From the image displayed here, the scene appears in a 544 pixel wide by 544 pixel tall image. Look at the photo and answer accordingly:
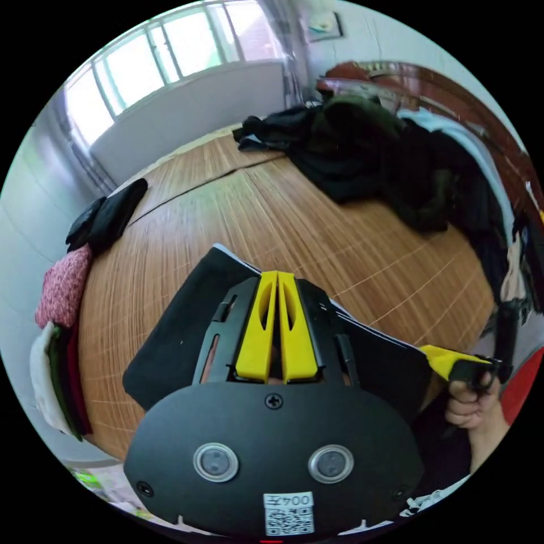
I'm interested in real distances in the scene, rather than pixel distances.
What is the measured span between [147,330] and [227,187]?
474 mm

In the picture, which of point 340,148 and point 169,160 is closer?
point 340,148

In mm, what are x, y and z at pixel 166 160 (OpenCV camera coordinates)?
(-836, -901, 849)

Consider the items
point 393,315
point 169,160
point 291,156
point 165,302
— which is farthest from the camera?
point 169,160

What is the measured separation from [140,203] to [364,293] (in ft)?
3.158

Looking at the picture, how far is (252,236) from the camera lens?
352 mm

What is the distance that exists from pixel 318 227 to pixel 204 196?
0.387 meters

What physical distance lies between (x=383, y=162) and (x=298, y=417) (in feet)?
1.710

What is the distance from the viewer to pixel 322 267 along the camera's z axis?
29.5cm

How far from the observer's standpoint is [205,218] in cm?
40.7

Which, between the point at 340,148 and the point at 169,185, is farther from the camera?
the point at 169,185

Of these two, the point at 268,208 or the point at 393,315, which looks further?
the point at 268,208

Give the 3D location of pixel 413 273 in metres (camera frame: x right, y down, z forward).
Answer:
(0.292, -0.008, 0.260)

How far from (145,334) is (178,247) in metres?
0.233

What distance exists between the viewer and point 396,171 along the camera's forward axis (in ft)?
0.944

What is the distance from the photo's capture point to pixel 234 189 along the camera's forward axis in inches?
17.73

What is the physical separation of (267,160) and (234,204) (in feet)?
0.897

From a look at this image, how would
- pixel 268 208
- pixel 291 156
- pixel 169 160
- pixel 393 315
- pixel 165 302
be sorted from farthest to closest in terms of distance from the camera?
pixel 169 160 > pixel 291 156 > pixel 268 208 > pixel 165 302 > pixel 393 315

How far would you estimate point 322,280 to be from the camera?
0.925ft

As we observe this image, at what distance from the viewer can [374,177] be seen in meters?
0.341

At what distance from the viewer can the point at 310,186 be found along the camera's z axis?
41.2 cm

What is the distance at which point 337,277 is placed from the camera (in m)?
0.281

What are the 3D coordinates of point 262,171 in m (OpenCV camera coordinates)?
(-0.046, -0.364, 0.479)
